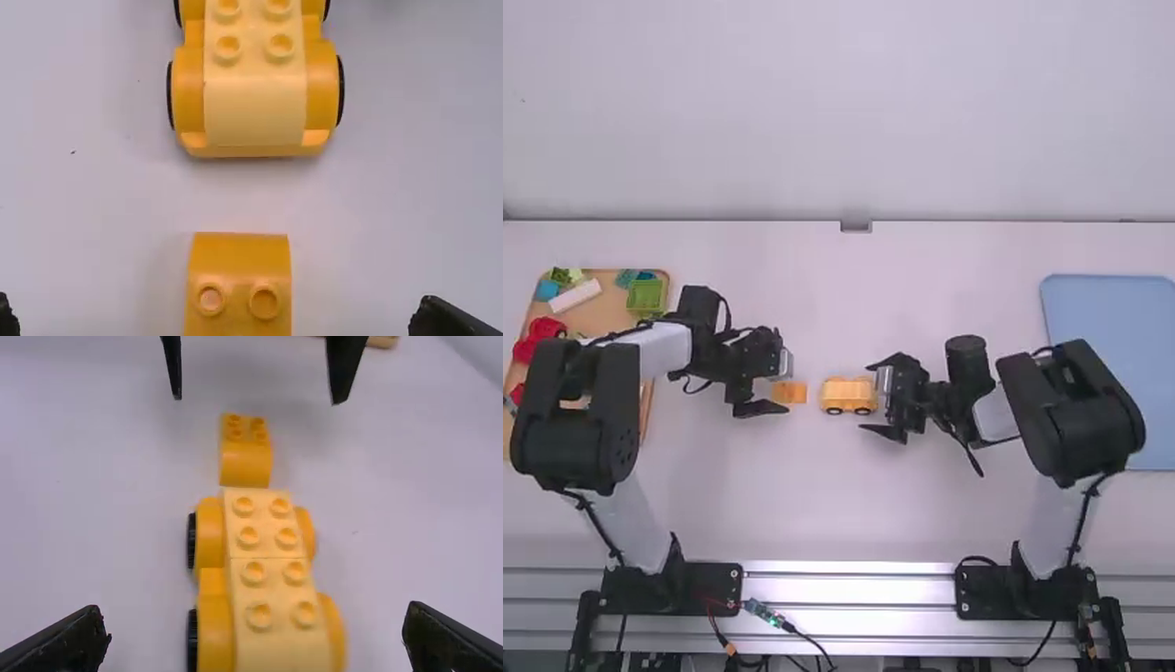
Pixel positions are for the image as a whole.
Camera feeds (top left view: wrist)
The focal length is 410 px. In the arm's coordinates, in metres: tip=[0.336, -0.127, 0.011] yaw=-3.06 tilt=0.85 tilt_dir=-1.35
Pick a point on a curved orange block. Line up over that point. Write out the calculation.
Curved orange block: pixel (238, 323)
Spot straight below the gripper: (225, 320)
Gap right in the picture: about 0.004 m
Gap up in the picture: about -0.001 m
Picture right, in the arm's axes = (cos(yaw), sin(yaw)) = (cos(-3.06), sin(-3.06)) = (-0.997, -0.082)
Picture up, in the arm's axes = (-sin(yaw), cos(yaw)) = (0.082, -0.997)
Move = gap right * picture right + gap up * picture up = 0.004 * (-0.997, -0.082) + (-0.001) * (0.082, -0.997) = (-0.004, 0.001) m
Target = tip + move = (0.336, -0.127) + (-0.004, 0.001) = (0.332, -0.126) m
Distance to move = sqrt((-0.004)^2 + 0.001^2) = 0.004 m
Lined up to begin with (within 0.02 m)? 0.004 < 0.02, so yes
